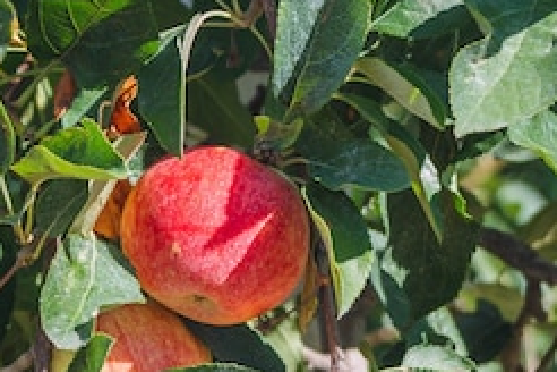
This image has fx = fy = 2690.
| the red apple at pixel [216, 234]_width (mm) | 77 |
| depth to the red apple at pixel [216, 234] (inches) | 42.0 |
